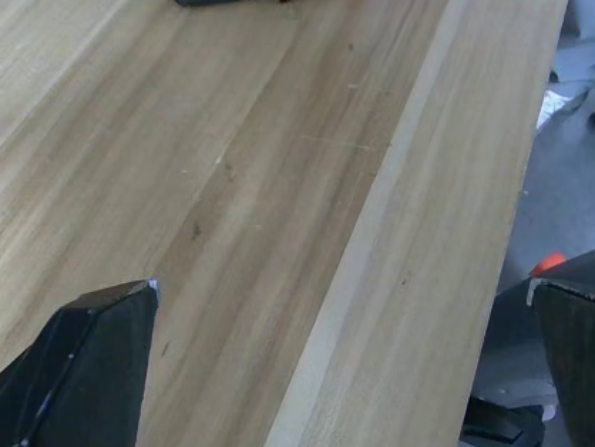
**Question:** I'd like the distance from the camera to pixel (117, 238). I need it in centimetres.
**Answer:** ~19.6 centimetres

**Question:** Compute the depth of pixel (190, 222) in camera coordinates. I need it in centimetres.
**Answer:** ~20.1 centimetres

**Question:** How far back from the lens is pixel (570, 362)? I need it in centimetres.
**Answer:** ~9.1 centimetres

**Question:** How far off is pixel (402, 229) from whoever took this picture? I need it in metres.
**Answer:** ~0.204 metres

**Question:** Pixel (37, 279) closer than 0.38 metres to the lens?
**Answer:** Yep

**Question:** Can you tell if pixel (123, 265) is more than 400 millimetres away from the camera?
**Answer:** Nope

